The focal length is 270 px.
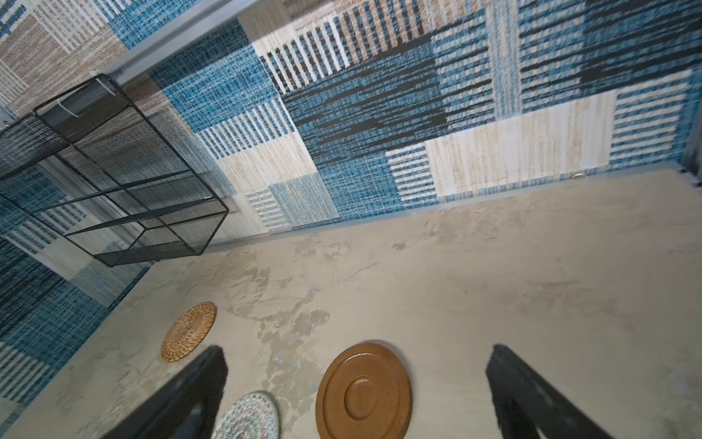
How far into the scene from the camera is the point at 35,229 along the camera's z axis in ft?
2.137

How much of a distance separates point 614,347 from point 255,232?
26.22 inches

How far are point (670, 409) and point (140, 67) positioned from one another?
723 millimetres

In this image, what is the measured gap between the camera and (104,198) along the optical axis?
0.724 m

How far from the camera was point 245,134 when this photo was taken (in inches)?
20.78

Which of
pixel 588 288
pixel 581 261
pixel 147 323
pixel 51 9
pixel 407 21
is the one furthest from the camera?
pixel 147 323

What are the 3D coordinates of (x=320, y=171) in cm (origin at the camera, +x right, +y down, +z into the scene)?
(-6.0, -9.1, 54.0)

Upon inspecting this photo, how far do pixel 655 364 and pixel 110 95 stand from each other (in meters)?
0.768

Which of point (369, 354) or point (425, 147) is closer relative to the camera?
point (369, 354)

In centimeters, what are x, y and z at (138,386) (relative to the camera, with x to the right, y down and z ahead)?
(-36.0, 26.3, 47.4)

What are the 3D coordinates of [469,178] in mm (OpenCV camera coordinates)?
(209, -68, 472)

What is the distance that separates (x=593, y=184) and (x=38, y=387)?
1138 millimetres

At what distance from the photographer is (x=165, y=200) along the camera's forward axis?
683 mm

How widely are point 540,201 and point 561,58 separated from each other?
181 mm

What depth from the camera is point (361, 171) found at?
0.517m

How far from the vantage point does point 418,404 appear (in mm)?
286

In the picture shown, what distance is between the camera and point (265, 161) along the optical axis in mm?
557

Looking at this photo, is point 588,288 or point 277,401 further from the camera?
point 277,401

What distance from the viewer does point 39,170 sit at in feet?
2.185

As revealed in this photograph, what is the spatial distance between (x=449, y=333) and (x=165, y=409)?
31.1 centimetres

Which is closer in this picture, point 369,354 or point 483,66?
point 369,354

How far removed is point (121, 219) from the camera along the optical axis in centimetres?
64.0

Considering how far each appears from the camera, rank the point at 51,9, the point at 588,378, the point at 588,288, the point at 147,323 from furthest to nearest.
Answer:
the point at 147,323 → the point at 51,9 → the point at 588,288 → the point at 588,378
